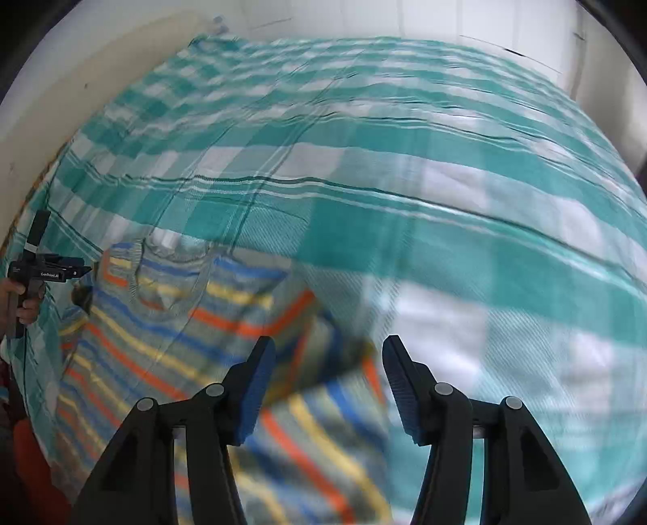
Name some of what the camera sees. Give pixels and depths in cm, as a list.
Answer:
- collar [170,275]: 25.9 cm

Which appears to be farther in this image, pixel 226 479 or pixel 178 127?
pixel 178 127

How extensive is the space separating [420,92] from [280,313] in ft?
1.569

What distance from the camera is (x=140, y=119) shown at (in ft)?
1.664

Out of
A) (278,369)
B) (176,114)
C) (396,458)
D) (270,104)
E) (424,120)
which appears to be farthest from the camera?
(176,114)

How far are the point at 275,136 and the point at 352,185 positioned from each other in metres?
0.193

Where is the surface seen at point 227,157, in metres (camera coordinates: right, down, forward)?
(-0.161, -0.195, 0.346)

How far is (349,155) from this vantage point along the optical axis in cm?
28.7

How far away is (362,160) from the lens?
27.7cm

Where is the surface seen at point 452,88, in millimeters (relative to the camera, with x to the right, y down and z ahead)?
(268, -406, 366)

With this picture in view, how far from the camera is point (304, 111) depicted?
0.386 metres

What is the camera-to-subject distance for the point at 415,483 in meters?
0.127

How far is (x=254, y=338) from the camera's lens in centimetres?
20.4

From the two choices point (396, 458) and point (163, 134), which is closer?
point (396, 458)

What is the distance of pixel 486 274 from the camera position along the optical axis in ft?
0.609

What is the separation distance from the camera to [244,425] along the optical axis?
0.066m

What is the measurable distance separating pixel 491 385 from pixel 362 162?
27.0cm

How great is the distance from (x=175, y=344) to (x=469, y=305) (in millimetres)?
278
